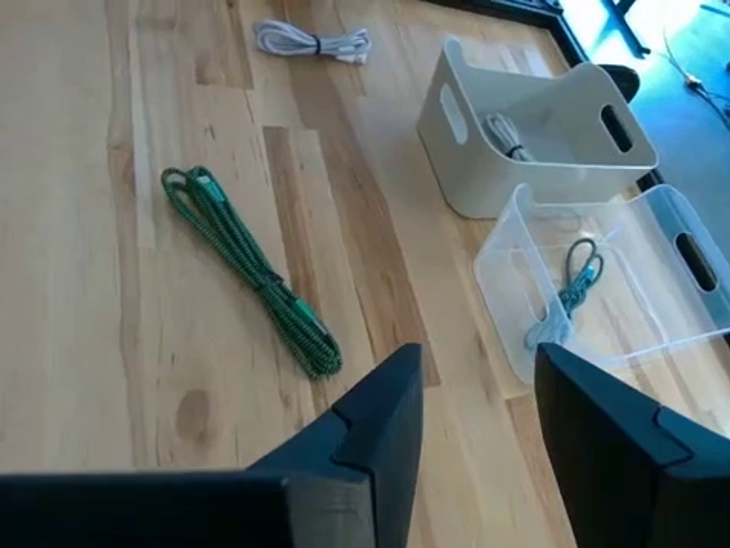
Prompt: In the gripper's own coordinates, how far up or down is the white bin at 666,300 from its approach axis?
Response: 13.4 centimeters down

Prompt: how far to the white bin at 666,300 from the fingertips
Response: 43.1 centimeters

